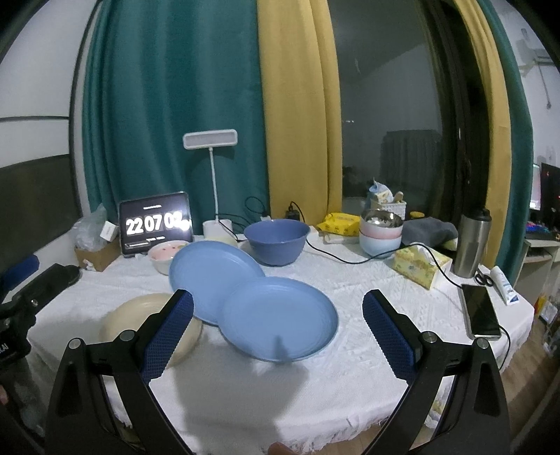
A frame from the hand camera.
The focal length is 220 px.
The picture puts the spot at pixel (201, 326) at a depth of 31.4 centimetres.
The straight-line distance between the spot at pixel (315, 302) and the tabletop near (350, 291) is 9.6 centimetres.
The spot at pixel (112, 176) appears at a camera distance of 62.0 centimetres.
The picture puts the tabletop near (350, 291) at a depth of 40.5 centimetres.
